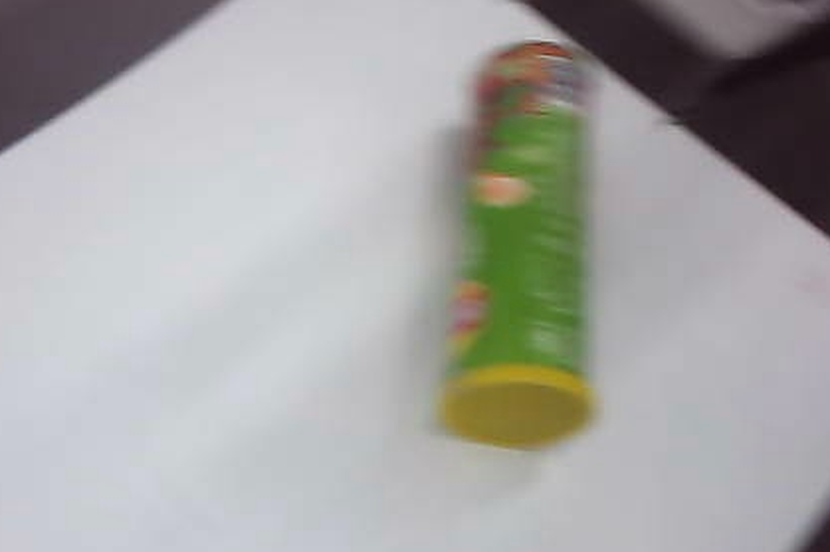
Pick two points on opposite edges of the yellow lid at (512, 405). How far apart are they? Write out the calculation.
True size ≈ 6.3 cm
Edge pixels: (442, 405), (591, 405)
Apparent size = 591 − 442 = 149 px
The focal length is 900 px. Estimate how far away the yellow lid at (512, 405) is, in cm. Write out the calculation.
Distance = focal length × true size / apparent size = 900 × 6.3 / 149 = 38.1 cm
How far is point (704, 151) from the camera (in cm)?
54.5
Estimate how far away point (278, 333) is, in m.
0.453
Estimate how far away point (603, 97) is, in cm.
55.5
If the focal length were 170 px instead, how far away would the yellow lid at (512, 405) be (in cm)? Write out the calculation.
Distance = focal length × true size / apparent size = 170 × 6.3 / 149 = 7.2 cm
